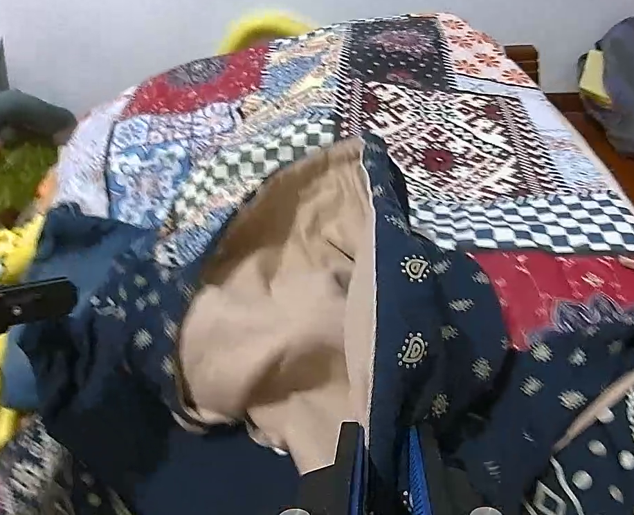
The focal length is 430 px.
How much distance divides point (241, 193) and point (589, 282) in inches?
12.01

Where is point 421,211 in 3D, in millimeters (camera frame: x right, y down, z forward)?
(90, -41, 364)

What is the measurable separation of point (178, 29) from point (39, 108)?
2.052 ft

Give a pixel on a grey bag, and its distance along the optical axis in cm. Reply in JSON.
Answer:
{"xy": [631, 89], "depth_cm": 95.9}

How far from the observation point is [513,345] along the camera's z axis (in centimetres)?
20.5

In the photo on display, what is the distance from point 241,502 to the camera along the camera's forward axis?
0.20m

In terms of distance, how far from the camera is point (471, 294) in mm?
197

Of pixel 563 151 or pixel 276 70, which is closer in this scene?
pixel 563 151

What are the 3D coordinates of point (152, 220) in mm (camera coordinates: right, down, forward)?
(-234, -58, 576)

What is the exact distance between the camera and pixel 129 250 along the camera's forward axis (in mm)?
525

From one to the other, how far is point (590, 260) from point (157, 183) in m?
0.55

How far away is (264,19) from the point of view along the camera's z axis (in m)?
1.24

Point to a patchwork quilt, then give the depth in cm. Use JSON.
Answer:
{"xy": [459, 137], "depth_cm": 45.2}

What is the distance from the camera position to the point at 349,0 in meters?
1.18

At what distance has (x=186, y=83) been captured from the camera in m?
0.67

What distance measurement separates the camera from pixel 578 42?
1.12m

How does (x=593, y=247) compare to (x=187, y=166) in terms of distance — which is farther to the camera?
(x=187, y=166)

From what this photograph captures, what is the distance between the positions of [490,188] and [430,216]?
8.3cm

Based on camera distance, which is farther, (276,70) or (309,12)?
(309,12)
